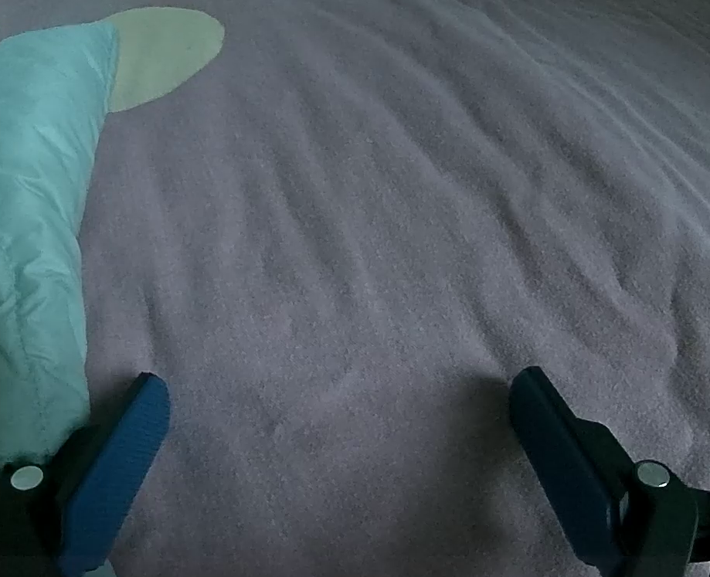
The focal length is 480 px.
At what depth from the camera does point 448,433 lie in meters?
0.102

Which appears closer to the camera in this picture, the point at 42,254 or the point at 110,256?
the point at 42,254

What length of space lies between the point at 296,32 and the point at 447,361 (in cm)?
15.9

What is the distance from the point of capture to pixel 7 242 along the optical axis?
0.301 feet

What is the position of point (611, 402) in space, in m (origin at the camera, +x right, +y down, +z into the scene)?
(0.064, 0.030, 0.105)

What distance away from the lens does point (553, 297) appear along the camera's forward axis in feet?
0.397

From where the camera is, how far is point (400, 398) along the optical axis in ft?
0.348

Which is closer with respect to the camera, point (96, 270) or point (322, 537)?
point (322, 537)

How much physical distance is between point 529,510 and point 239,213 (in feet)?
0.354

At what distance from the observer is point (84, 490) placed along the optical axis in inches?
2.57

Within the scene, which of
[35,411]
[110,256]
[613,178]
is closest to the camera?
[35,411]

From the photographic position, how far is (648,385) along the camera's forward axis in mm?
107

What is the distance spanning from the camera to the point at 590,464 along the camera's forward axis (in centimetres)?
7.2

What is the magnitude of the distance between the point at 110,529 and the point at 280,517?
0.035 m

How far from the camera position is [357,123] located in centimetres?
15.5

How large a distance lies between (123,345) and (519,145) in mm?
138

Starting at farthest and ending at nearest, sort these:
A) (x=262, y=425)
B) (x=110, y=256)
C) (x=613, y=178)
(x=613, y=178) > (x=110, y=256) > (x=262, y=425)

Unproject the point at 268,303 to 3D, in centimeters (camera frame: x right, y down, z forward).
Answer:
(-2.1, 0.4, 11.8)

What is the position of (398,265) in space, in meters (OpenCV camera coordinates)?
(0.011, -0.006, 0.125)

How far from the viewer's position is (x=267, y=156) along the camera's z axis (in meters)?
0.145

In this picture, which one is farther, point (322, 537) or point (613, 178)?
point (613, 178)

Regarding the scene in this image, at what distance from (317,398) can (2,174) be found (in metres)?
0.098

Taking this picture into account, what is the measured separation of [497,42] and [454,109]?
0.064 metres
